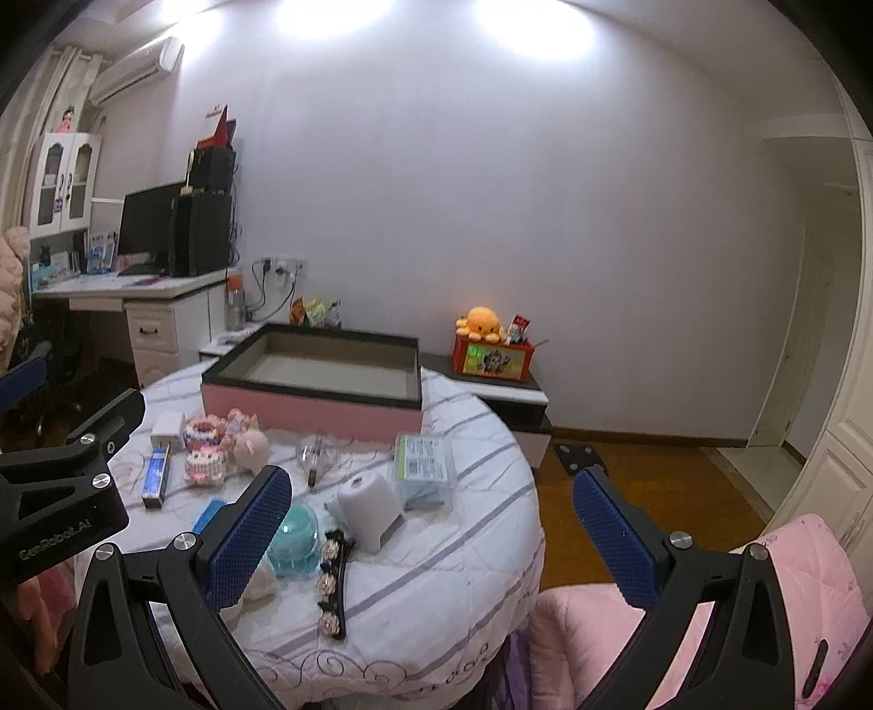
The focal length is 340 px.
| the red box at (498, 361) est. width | 14.7 cm. |
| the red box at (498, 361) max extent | 33.4 cm. |
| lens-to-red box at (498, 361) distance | 140.7 cm. |
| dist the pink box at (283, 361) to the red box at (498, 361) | 102.0 cm. |
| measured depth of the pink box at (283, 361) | 54.5 cm. |
